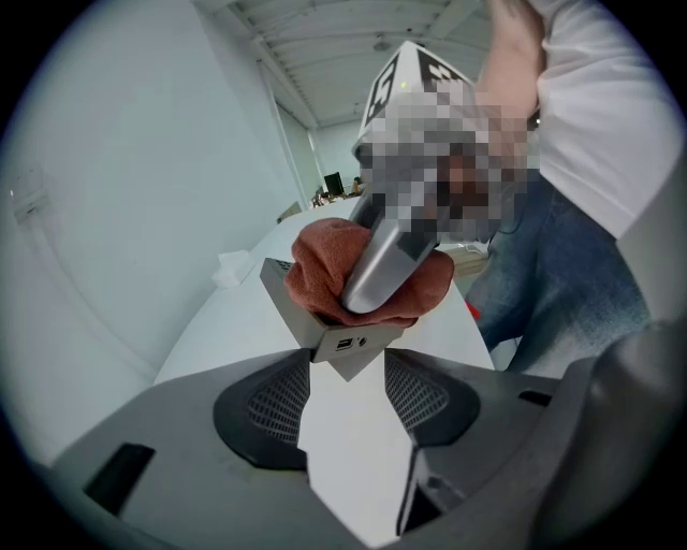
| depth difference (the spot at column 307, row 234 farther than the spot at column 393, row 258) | 1 inch. |
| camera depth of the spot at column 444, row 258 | 5 inches. |
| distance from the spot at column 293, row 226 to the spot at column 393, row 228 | 26 inches. |
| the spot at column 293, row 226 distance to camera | 27 inches. |
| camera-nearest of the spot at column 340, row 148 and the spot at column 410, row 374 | The spot at column 410, row 374. |
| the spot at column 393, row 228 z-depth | 4 inches. |
